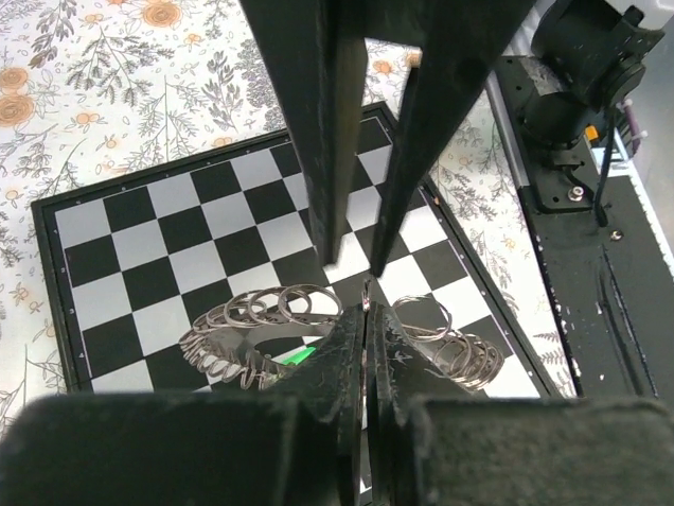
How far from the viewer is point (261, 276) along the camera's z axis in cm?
36.1

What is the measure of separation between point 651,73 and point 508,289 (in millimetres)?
347

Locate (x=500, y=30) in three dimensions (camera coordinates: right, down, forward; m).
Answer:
(0.032, -0.044, 0.087)

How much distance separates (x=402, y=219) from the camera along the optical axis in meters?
0.133

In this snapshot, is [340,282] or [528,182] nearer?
[340,282]

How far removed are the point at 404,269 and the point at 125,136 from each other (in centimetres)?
29.0

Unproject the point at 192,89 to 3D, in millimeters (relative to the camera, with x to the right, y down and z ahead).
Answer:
(-143, -163, 470)

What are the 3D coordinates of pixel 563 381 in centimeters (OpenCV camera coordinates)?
(18.1, 10.3, 34.8)

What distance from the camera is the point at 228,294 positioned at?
1.159ft

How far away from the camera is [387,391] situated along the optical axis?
0.252ft

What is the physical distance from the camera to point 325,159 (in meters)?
0.122

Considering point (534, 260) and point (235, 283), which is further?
point (534, 260)

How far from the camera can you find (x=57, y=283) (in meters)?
0.356

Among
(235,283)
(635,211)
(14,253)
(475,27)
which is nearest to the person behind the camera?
(475,27)

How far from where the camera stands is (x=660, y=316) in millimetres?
369

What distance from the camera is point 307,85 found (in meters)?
0.107

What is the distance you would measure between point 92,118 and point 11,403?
259 mm

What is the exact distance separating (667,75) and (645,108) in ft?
0.227

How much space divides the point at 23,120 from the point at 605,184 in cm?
55.7

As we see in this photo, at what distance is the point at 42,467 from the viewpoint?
32 millimetres

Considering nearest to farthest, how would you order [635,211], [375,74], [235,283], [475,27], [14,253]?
[475,27] < [235,283] < [14,253] < [635,211] < [375,74]

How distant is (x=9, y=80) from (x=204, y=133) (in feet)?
0.649

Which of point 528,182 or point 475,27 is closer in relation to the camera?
point 475,27
